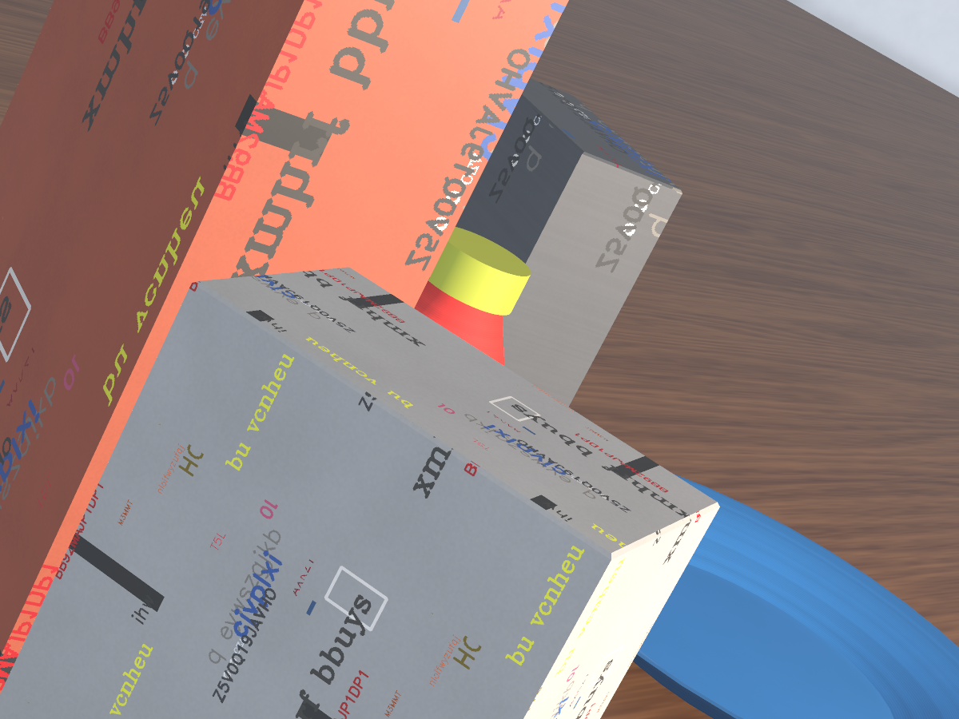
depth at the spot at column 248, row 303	39.7 cm
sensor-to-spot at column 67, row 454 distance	50.2 cm
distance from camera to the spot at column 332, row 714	39.0 cm
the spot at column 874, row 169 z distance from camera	245.8 cm
